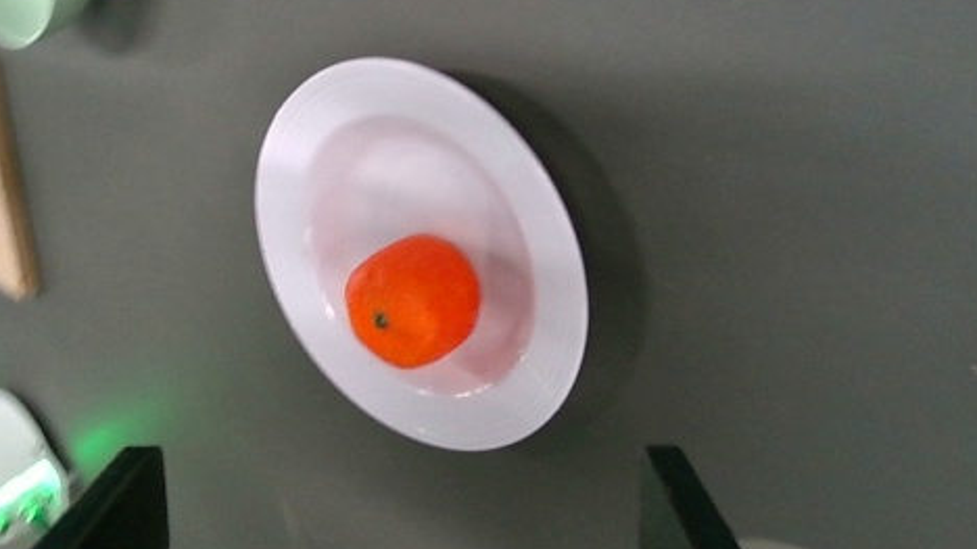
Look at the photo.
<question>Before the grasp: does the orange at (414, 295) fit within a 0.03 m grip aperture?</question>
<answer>Nope</answer>
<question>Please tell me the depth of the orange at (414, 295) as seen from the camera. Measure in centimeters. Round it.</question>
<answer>40 cm</answer>
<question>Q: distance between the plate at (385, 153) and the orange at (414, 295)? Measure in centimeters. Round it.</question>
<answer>8 cm</answer>
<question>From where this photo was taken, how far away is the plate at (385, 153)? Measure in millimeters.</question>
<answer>435 mm</answer>
